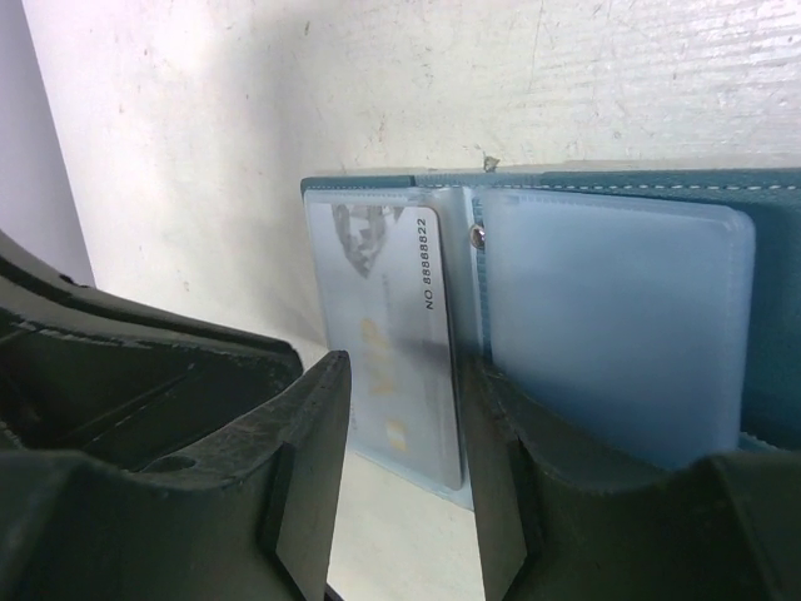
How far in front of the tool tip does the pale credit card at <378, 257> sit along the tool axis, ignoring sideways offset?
2.9 cm
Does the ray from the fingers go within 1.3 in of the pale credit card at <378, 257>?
yes
